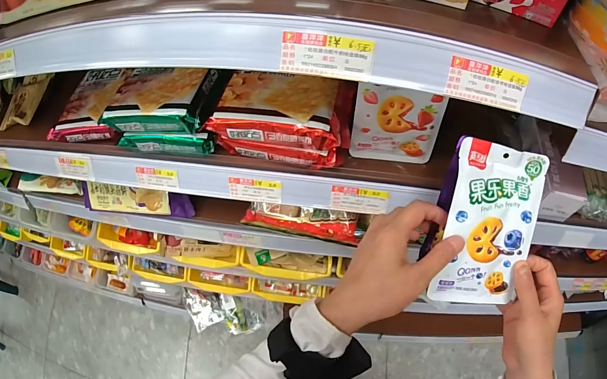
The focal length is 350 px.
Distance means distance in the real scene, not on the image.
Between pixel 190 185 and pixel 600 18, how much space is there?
480mm

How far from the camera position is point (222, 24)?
23.3cm

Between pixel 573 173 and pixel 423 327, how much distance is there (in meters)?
1.036

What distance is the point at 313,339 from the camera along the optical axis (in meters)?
0.254

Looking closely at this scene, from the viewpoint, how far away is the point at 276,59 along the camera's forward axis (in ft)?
0.787

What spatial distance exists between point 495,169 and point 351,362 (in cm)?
22.7

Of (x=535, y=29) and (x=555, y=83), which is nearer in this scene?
(x=555, y=83)

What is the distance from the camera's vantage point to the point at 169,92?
354 mm

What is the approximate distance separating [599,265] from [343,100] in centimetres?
75.1

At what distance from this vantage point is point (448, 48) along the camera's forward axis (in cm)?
21.8

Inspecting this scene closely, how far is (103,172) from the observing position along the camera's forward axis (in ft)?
1.404

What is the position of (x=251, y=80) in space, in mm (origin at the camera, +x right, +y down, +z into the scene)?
(-60, -117, 366)

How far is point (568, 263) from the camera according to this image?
60.7 centimetres

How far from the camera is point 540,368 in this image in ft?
0.811

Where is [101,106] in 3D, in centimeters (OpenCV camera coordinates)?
(-27.9, -10.9, 40.9)

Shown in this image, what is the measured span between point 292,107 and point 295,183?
0.094 meters

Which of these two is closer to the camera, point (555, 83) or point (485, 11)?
point (555, 83)

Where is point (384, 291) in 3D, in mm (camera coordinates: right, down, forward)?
(62, 81, 261)

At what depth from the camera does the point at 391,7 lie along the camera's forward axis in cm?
25.9

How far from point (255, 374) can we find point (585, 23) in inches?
17.46
